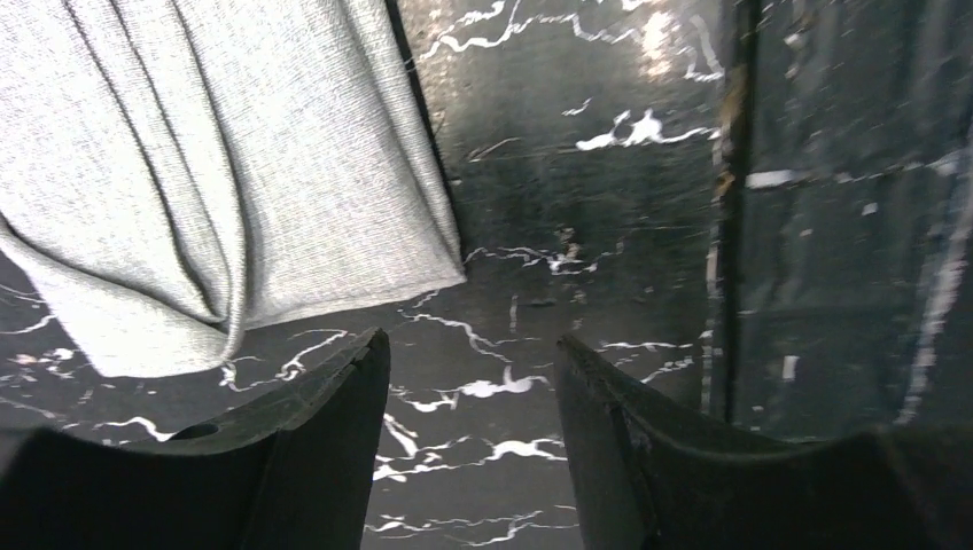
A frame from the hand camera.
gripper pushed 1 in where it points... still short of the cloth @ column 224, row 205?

yes

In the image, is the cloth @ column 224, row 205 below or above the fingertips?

above

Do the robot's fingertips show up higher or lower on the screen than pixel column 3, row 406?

higher

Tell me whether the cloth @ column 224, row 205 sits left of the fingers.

yes

